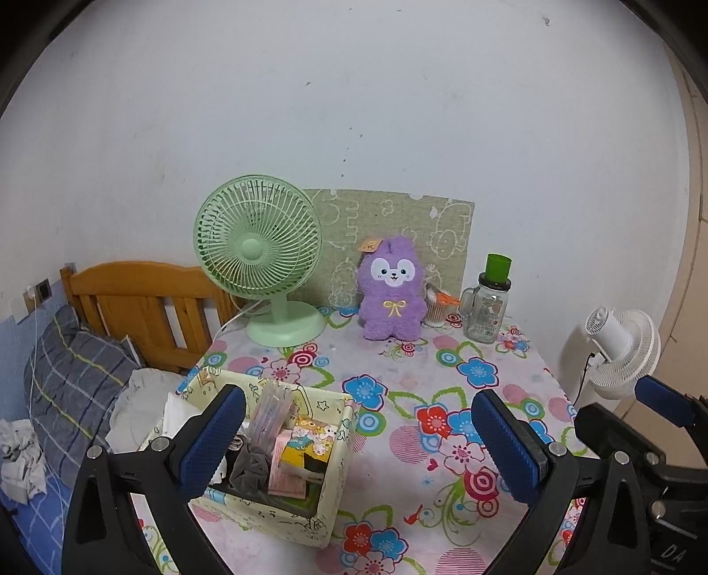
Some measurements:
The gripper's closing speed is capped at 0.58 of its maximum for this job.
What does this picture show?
A robot gripper's view of a table with a flowery cover, holding a green fan, a purple plush toy, a glass jar mug and a bin of assorted items, with a bed to the left and a white fan to the right.
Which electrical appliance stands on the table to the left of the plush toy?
A light green fan stands to the left of the plush toy.
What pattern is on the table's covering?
It has a colourful pattern of flowers, swirls and circles.
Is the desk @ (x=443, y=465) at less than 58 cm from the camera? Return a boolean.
True
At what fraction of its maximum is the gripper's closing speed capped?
It is capped at 0.58 of its maximum.
